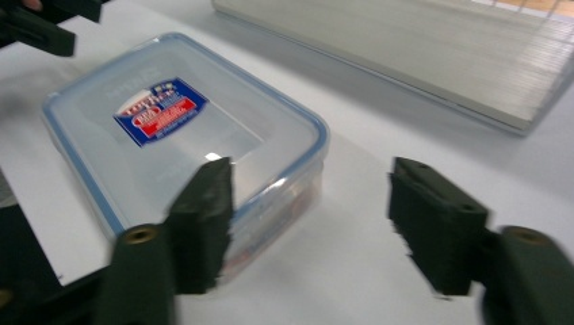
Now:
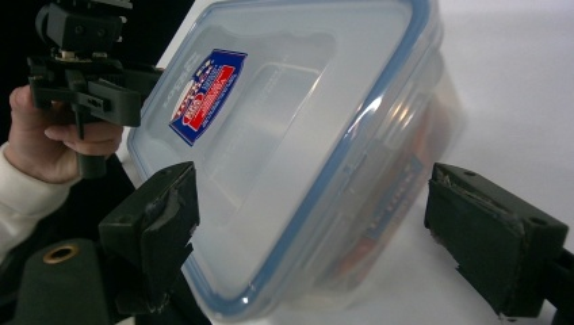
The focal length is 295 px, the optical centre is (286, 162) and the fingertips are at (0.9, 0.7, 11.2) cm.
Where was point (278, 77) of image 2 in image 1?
[232, 131]
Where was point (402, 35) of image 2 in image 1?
[309, 148]
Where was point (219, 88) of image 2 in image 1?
[178, 113]
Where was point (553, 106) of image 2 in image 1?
[360, 205]
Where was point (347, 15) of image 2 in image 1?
[284, 116]
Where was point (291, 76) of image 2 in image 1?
[242, 135]
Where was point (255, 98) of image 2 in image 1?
[210, 137]
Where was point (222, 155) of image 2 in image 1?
[172, 165]
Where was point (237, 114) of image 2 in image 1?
[192, 142]
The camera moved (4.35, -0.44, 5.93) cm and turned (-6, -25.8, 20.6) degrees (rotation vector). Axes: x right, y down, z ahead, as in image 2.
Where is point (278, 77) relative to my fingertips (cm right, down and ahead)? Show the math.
Same point in image 1: (232, 131)
Lens distortion: small
Corrected for the turn = (232, 131) rotated by (6, 25.8, -20.6) degrees = (351, 96)
Shift in x = 351 - 278 = 73 px
Pixels from centre = 351 - 286 = 65 px
Depth = (focal length * move right - pixels from centre * move ahead) / shift = (295 * 4.35 - 65 * 5.93) / 73 = (1283.25 - 385.45) / 73 = 897.8 / 73 = 12.3 cm
Right of the camera = (x - centre x) * depth / focal length = (278 - 286) * 12.3 / 295 = -0.3 cm
Down from the camera = (y - centre y) * depth / focal length = (77 - 162) * 12.3 / 295 = -3.5 cm
From the fingertips = (right, down, depth) - fingertips = (-0.3, -3.5, 12.3) - (0.9, 0.7, 11.2) = (-1.2, -4.2, 1.1) cm
Between the fingers? no
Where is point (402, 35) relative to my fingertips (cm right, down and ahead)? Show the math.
Same point in image 1: (309, 148)
Lens distortion: small
Corrected for the turn = (309, 148) rotated by (6, 25.8, -20.6) degrees = (442, 78)
Shift in y = 78 - 35 = 43 px
Pixels from centre = 78 - 162 = -84 px
Depth = (focal length * move down - pixels from centre * move ahead) / shift = (295 * (-0.44) - (-84) * 5.93) / 43 = (-129.8 - (-498.12)) / 43 = 368.32 / 43 = 8.6 cm
Right of the camera = (x - centre x) * depth / focal length = (402 - 286) * 8.6 / 295 = 3.4 cm
Down from the camera = (y - centre y) * depth / focal length = (35 - 162) * 8.6 / 295 = -3.7 cm
From the fingertips = (right, down, depth) - fingertips = (3.4, -3.7, 8.6) - (0.9, 0.7, 11.2) = (2.5, -4.4, -2.6) cm
Between the fingers? no
